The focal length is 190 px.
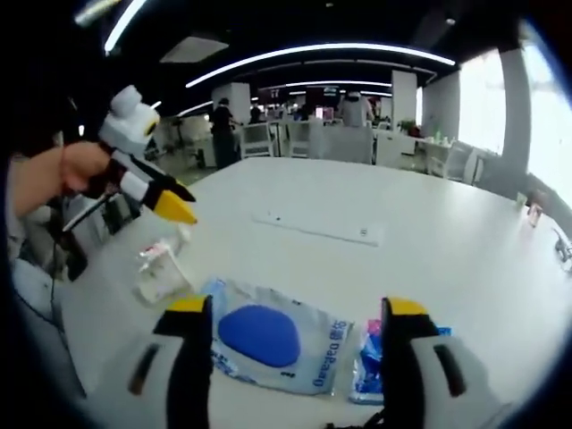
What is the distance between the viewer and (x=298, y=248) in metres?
0.353

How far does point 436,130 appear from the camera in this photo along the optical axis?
3445 mm

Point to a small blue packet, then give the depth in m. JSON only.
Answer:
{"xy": [368, 357], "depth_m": 0.144}

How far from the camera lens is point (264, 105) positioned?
10.409ft

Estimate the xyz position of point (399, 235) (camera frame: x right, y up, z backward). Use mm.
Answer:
(231, -41, -362)

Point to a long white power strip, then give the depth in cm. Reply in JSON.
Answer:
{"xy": [317, 231], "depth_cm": 39.7}

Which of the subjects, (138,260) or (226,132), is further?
(226,132)

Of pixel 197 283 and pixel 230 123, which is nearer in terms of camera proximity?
pixel 197 283

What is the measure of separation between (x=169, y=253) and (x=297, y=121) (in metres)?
2.494

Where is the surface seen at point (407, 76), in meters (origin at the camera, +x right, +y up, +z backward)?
(3.085, 3.842, -3.320)

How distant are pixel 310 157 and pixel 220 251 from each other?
1081 millimetres

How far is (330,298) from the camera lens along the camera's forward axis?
9.84 inches

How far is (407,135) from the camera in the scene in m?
2.534

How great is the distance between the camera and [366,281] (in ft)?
0.888

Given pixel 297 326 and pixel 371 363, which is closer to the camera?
pixel 371 363

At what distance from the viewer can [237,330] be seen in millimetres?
199

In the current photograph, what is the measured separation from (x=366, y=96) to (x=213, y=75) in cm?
455.4

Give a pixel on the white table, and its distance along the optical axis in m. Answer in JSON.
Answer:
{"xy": [429, 214], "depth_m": 0.422}

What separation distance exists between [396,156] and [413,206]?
2558 mm

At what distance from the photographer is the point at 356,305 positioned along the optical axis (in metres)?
0.236
